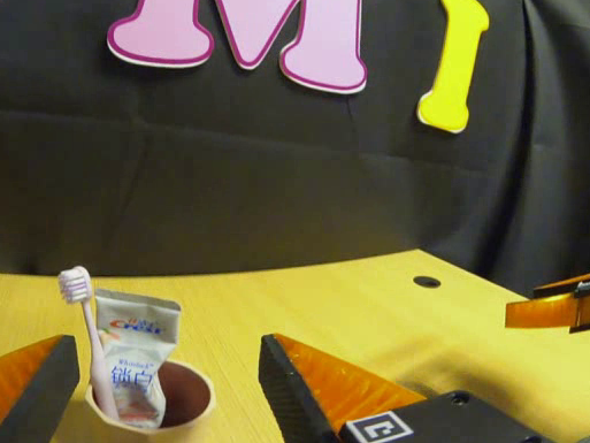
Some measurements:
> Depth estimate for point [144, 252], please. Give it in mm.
Roughly 451mm.
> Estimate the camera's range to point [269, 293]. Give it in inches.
Maybe 20.2in.
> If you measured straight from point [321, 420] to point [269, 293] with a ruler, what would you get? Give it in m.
The distance is about 0.426m.
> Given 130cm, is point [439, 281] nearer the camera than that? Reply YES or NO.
YES.
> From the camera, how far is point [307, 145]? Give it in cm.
Close to 49.2cm.
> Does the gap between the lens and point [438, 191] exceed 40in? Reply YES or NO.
NO.
